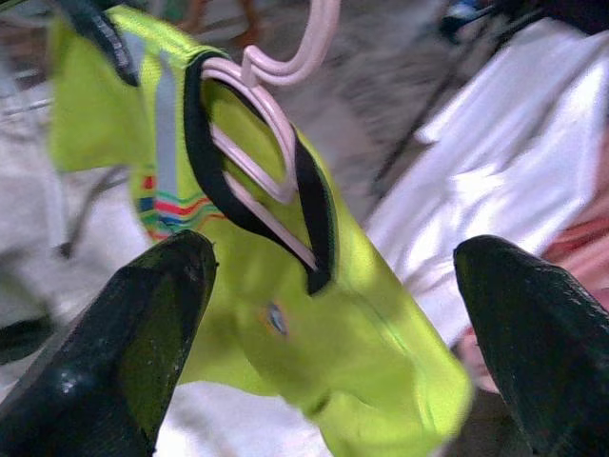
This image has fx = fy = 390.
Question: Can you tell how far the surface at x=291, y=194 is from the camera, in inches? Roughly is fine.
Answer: Around 7 in.

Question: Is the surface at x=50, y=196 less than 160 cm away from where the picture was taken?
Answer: yes

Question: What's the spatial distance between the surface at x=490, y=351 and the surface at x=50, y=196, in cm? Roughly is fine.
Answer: The distance is about 121 cm.

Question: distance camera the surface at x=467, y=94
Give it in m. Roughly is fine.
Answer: 0.71 m from the camera.

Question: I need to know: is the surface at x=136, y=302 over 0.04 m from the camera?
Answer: yes

